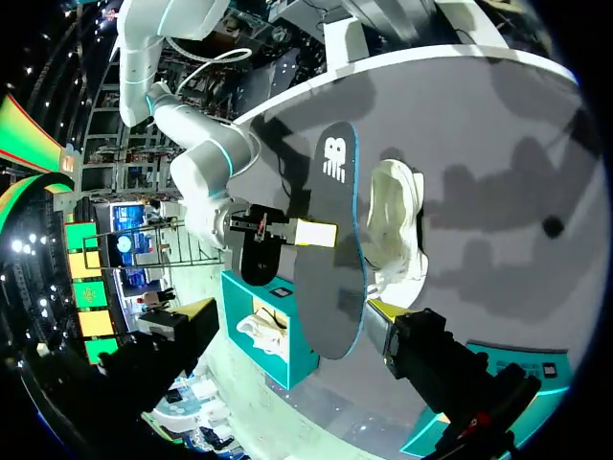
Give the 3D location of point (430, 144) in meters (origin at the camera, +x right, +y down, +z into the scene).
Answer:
(0.261, -0.171, 0.318)

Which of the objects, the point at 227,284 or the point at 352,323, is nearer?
the point at 352,323

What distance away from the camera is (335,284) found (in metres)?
0.189

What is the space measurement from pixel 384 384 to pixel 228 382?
4772mm

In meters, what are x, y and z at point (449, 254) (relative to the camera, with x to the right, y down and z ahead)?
(0.290, 0.048, 0.313)

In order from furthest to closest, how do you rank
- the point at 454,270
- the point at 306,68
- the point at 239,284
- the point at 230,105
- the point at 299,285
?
the point at 230,105 > the point at 306,68 > the point at 239,284 > the point at 454,270 > the point at 299,285

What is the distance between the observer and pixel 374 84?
377 mm

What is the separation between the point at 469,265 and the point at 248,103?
2584 millimetres

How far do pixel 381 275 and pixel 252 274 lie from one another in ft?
0.655

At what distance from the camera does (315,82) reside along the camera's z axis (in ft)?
1.649

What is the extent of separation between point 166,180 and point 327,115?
6.562 feet

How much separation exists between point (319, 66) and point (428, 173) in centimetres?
151.6

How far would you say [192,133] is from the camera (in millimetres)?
357

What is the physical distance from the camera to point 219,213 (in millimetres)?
310

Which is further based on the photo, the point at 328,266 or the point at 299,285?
the point at 299,285

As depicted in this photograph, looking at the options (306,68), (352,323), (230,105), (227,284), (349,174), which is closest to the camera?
(352,323)

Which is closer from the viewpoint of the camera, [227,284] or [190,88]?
[227,284]

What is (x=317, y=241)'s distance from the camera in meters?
0.202

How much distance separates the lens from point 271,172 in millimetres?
661

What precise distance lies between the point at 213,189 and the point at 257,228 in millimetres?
176

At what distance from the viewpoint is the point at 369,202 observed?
0.433 metres

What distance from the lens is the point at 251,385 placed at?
267.7 cm

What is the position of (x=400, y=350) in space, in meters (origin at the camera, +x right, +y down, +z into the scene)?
(0.041, 0.050, 0.065)
